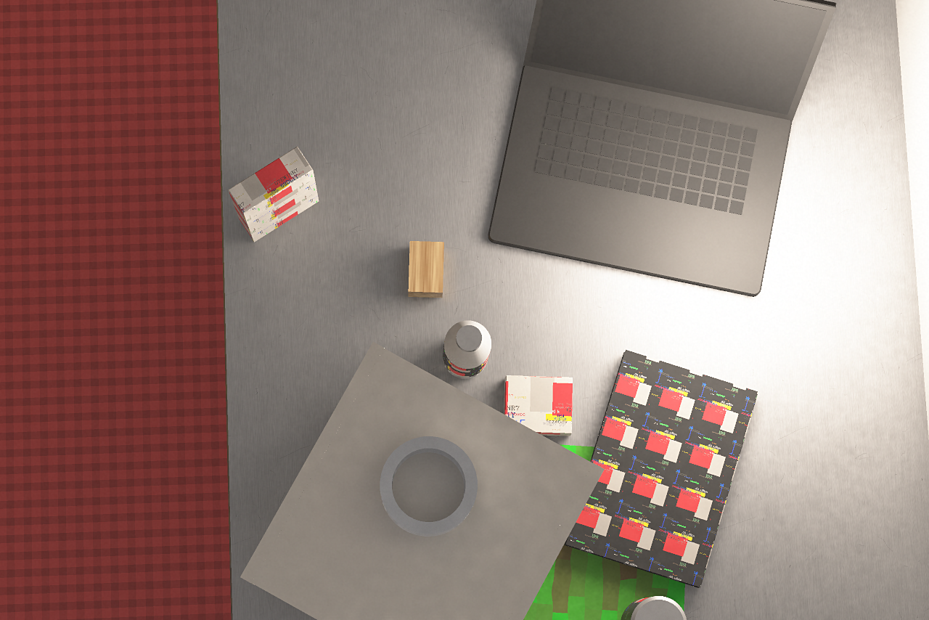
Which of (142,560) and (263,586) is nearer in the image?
(263,586)

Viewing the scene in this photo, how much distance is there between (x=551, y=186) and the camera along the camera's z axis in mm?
2612

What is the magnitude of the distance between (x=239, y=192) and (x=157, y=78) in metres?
1.004

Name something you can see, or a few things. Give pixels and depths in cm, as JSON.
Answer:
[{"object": "laptop", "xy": [657, 133], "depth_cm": 262.5}, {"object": "block", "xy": [426, 269], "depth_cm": 256.3}]

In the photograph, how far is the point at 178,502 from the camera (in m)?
3.274

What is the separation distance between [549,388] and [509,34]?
1.497 ft

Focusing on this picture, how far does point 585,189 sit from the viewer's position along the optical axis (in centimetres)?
261.3

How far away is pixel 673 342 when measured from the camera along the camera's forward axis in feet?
8.523

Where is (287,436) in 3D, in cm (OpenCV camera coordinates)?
(-21.7, 15.5, 256.5)

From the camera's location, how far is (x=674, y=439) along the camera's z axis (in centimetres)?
255.5

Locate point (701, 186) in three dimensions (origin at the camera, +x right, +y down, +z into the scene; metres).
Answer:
(0.295, -0.153, 2.617)

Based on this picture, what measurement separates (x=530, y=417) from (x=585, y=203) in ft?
0.915

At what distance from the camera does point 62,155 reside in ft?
11.008

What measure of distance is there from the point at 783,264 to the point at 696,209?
0.129 metres

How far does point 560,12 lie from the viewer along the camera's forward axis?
2.546 m

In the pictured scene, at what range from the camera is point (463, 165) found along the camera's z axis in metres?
2.625

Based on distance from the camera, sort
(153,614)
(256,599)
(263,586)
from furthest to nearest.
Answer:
(153,614), (256,599), (263,586)

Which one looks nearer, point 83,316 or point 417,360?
point 417,360
